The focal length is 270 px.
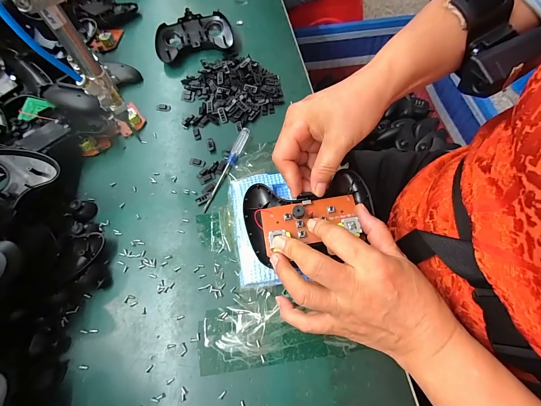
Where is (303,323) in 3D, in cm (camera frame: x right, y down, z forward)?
(2.7, 9.8, 22.3)

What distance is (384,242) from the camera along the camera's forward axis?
0.233 m

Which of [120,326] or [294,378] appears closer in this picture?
[294,378]

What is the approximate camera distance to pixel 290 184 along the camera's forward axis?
0.838ft

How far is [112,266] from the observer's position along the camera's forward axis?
291 mm

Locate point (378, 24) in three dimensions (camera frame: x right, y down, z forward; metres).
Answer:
(0.402, -0.662, 1.014)

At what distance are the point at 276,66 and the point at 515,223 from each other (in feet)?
1.130

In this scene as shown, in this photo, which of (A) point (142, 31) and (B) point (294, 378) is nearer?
(B) point (294, 378)

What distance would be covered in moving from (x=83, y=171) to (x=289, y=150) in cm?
27.7

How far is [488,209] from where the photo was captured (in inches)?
8.78

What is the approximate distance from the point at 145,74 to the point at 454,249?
47.4 cm

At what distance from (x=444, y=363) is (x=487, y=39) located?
0.262 meters

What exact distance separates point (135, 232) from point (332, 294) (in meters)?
0.225

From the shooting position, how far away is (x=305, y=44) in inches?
41.17

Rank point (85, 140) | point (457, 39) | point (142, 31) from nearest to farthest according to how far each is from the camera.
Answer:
point (457, 39)
point (85, 140)
point (142, 31)

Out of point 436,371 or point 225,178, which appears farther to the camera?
point 225,178

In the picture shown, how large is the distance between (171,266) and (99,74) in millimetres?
183

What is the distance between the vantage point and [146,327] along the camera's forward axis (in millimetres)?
261

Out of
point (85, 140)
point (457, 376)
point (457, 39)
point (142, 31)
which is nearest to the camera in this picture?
point (457, 376)

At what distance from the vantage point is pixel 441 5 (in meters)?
0.234

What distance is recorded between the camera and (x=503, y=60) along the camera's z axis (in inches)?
8.73

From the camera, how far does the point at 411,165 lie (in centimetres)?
42.6

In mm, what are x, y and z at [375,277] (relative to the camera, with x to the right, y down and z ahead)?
(75, 54, 197)
